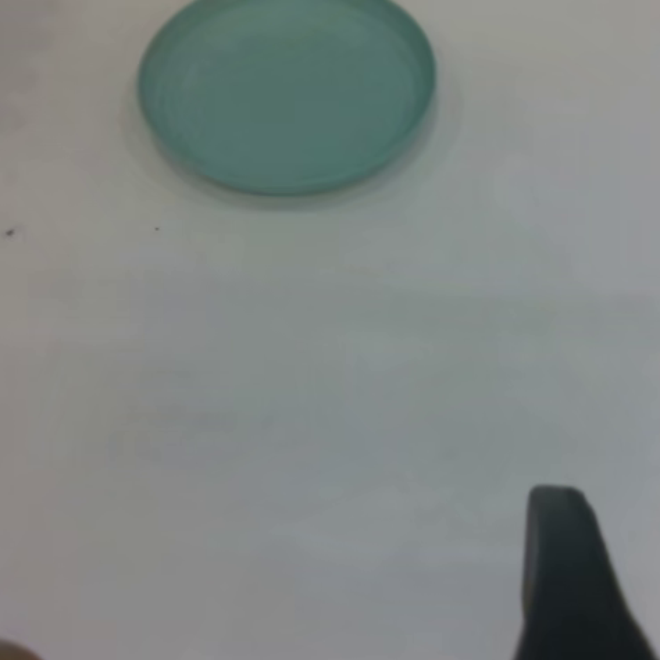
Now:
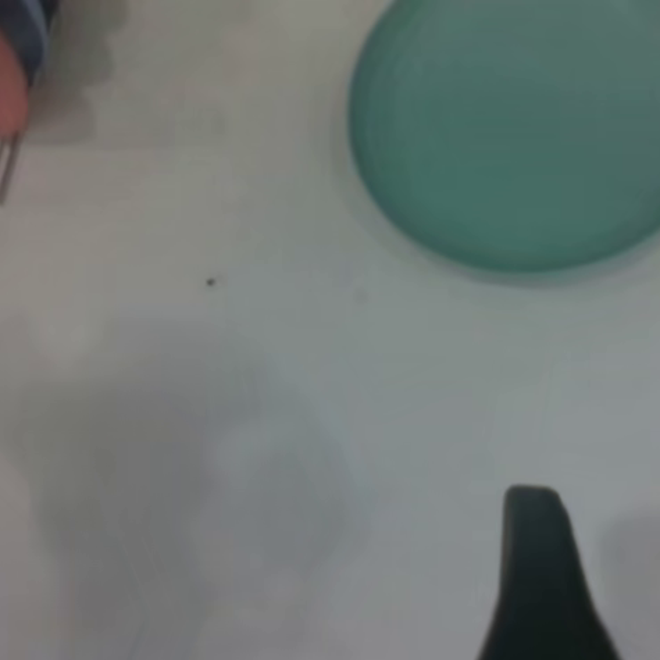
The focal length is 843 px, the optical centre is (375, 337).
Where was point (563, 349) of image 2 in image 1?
[338, 248]
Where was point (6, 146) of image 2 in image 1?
out of view
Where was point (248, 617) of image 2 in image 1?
[64, 494]
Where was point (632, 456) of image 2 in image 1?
[401, 314]
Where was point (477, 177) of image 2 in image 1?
[255, 137]
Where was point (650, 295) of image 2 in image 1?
[400, 206]
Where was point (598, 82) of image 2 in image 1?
[342, 75]
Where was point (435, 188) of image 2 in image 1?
[221, 146]
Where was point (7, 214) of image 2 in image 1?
out of view
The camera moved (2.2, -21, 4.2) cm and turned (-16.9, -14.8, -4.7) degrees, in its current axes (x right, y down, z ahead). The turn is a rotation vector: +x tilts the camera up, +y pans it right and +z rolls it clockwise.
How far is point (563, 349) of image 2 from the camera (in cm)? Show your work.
Same point in image 1: (338, 248)
Lens distortion: small
With the camera's turn undone = (338, 248) rotated by (16.9, 14.8, 4.7) degrees = (586, -20)
Disparity in y = -20 - 349 = -369 px
Pixels from centre = -20 - 337 = -357 px
Depth = (focal length × move down - pixels from centre × move ahead) / disparity = (843 × (-21) - (-357) × 4.2) / (-369) = (-17703 - (-1499.4)) / (-369) = -16203.6 / (-369) = 43.9 cm
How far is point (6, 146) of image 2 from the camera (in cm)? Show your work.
Same point in image 1: out of view, so can't triangulate
Estimated depth ≈ 55.0 cm
